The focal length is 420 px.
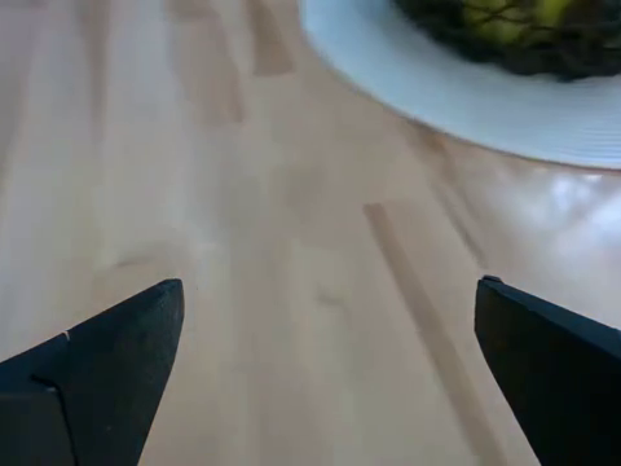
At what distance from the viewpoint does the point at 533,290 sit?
0.636ft

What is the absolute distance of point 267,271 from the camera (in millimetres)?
189

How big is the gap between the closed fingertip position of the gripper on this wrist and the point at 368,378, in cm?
6.5

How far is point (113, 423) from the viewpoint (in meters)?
0.072

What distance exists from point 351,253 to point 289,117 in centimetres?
10.8

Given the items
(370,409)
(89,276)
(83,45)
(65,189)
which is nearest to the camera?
(370,409)

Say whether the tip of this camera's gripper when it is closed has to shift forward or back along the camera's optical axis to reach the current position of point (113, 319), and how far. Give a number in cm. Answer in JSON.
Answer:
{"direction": "back", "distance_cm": 3.1}

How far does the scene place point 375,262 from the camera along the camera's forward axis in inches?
7.74

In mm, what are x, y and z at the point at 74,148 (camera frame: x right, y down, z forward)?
(-132, -47, 230)

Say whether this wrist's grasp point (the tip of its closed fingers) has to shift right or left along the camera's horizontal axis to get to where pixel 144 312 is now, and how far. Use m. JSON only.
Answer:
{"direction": "left", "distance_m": 0.040}

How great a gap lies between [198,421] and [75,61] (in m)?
0.262

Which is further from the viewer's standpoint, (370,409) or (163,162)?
(163,162)

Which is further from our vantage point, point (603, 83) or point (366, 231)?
point (603, 83)

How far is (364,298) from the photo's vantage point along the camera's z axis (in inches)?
7.26

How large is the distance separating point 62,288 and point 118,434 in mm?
125

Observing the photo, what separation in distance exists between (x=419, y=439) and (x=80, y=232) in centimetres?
17.0

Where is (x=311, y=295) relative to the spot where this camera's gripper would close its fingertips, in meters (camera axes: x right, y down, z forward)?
(-0.007, 0.009, 0.074)

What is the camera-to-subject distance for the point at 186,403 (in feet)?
0.492

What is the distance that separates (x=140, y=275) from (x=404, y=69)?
0.230 m

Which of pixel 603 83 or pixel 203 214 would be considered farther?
pixel 603 83

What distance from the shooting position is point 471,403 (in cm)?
15.8

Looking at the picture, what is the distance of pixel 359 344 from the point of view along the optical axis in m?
0.170

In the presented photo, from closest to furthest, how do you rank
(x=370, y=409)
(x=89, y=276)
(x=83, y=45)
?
(x=370, y=409), (x=89, y=276), (x=83, y=45)

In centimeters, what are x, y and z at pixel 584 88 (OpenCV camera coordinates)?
(19.3, -10.2, 30.1)

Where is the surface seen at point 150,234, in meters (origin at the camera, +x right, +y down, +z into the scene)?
(-0.076, 0.001, 0.197)

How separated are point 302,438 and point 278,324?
4.5 cm

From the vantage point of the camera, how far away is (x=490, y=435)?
151 mm
